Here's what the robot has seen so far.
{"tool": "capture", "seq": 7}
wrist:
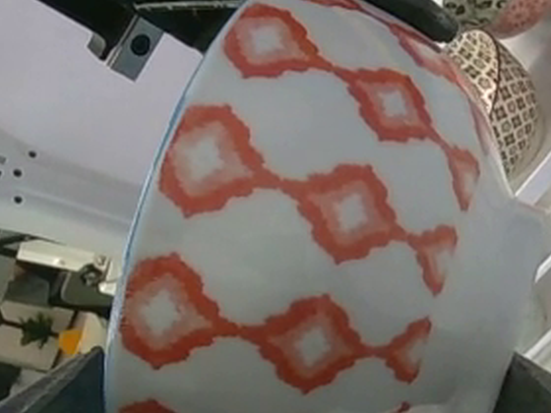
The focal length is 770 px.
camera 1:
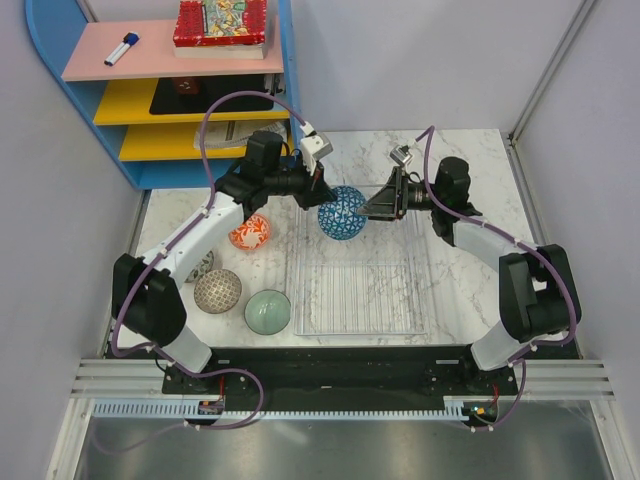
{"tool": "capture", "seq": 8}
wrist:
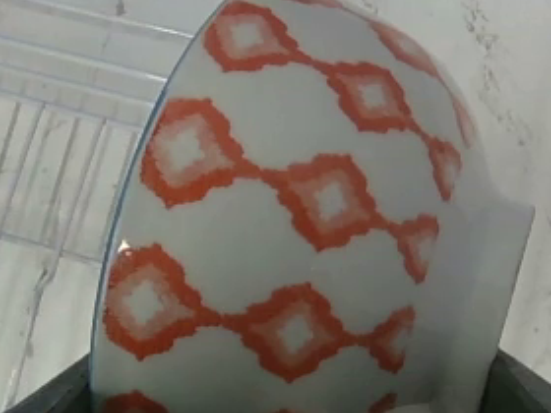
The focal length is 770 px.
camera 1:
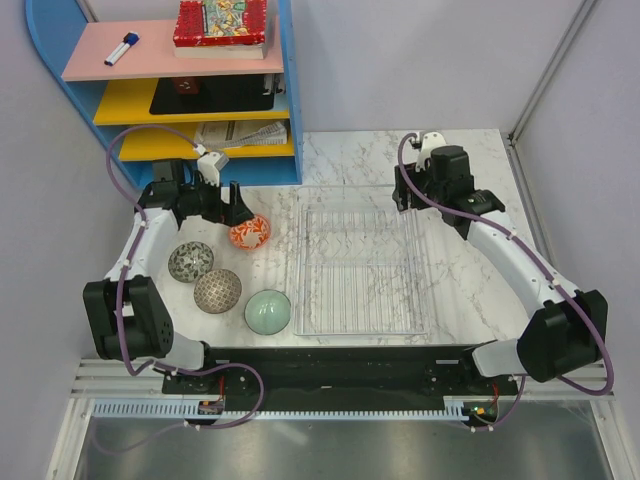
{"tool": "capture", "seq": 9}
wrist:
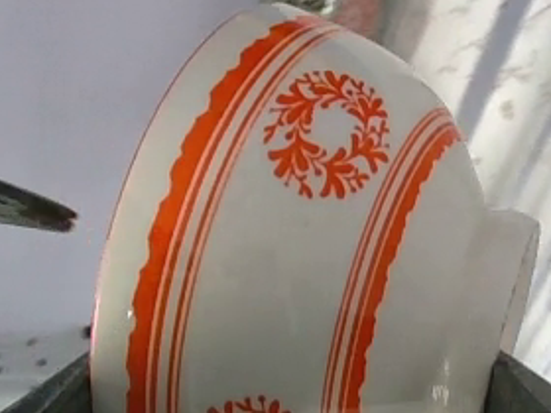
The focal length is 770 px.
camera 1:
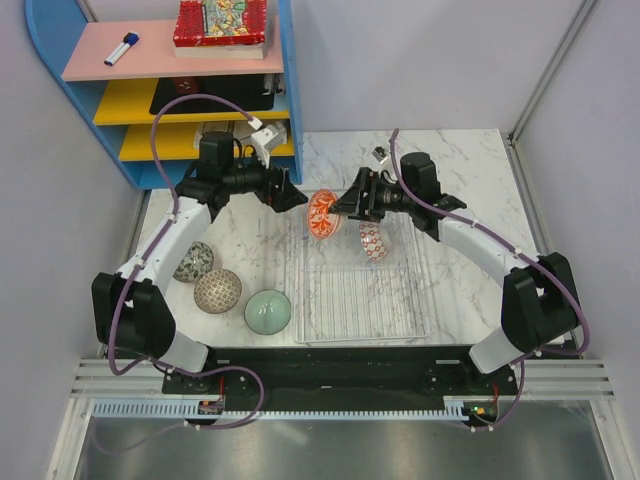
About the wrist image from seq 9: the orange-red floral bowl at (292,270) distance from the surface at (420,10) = 39.1 centimetres.
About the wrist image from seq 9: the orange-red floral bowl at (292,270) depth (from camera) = 12.2 centimetres.
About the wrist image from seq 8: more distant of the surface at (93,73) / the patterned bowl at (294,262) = The surface at (93,73).
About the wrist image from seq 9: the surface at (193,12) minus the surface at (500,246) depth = 61.6 centimetres.
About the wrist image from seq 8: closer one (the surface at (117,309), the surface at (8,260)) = The surface at (117,309).
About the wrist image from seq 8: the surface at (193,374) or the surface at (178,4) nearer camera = The surface at (193,374).
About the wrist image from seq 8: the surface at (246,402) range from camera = 11.7 centimetres.
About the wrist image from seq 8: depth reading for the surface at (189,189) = 11.6 centimetres.
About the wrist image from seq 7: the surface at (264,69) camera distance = 12.1 centimetres.
